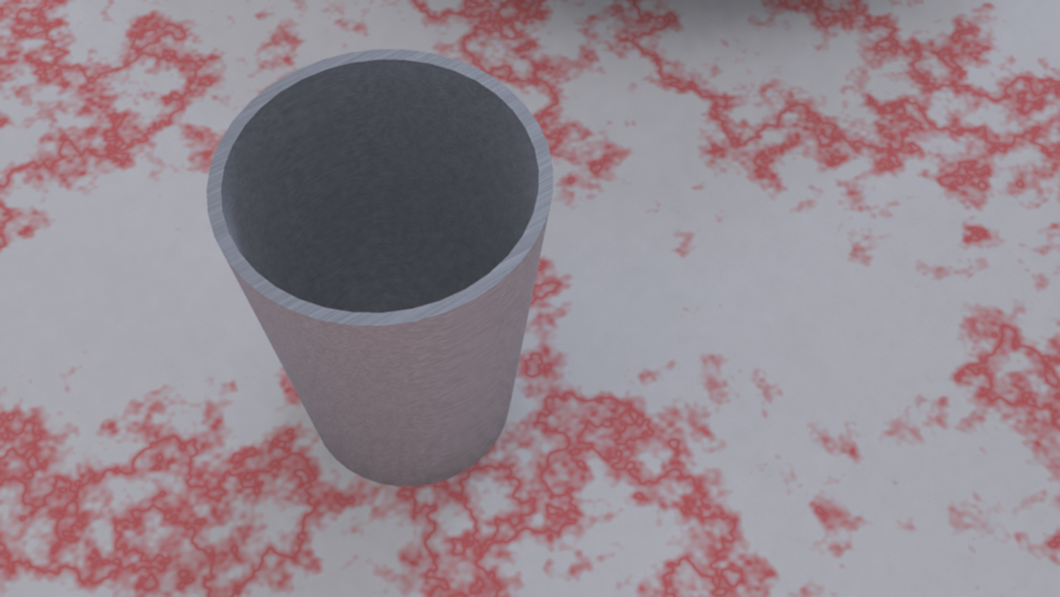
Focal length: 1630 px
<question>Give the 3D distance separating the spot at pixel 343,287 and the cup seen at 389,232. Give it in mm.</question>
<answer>19 mm</answer>
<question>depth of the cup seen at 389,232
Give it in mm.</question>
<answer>399 mm</answer>
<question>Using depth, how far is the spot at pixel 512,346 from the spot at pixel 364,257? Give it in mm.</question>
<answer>57 mm</answer>
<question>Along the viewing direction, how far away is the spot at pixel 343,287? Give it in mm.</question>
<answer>406 mm</answer>
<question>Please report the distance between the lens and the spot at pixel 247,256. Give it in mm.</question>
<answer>351 mm</answer>
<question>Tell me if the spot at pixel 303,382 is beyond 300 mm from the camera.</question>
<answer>yes</answer>
